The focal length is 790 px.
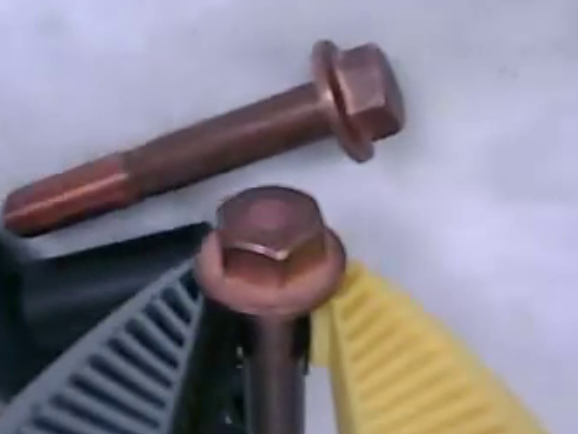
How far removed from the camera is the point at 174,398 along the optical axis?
9.7cm

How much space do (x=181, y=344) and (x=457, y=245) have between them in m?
0.058

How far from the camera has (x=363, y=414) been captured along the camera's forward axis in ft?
0.325

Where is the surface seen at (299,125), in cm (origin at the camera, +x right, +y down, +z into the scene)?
(0.2, -1.4, 11.9)

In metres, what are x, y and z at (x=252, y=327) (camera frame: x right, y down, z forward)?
(-0.005, 0.016, 0.116)

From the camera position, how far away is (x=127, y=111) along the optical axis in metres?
0.130

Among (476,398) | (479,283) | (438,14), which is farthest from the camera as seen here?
(479,283)

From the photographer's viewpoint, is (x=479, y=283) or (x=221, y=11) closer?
(x=221, y=11)

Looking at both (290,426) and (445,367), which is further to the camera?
(290,426)

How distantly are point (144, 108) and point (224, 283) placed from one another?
35mm

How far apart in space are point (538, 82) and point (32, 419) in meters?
0.089

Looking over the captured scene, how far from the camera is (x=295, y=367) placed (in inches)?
4.80

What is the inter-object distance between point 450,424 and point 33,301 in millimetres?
77

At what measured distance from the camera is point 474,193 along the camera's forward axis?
0.449 feet

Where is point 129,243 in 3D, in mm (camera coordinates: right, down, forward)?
(-28, 5, 139)

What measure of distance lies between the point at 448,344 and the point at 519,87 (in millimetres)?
46

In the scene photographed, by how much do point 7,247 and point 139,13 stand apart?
0.051 metres

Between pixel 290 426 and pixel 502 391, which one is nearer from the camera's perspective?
pixel 502 391

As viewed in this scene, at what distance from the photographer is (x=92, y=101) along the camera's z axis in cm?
12.9

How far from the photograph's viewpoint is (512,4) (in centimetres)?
11.8

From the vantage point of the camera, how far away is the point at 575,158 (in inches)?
5.24

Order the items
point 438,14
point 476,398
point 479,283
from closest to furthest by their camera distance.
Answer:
point 476,398
point 438,14
point 479,283

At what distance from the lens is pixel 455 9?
0.119m
